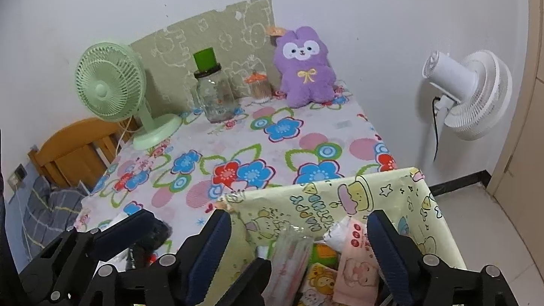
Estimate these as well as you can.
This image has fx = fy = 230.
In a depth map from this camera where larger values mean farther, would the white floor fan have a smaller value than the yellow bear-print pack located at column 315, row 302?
No.
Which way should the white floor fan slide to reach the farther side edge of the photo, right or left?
Left.
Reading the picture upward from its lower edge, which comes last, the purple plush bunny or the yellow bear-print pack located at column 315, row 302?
The purple plush bunny.
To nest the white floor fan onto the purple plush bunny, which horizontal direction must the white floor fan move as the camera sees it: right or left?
Left.
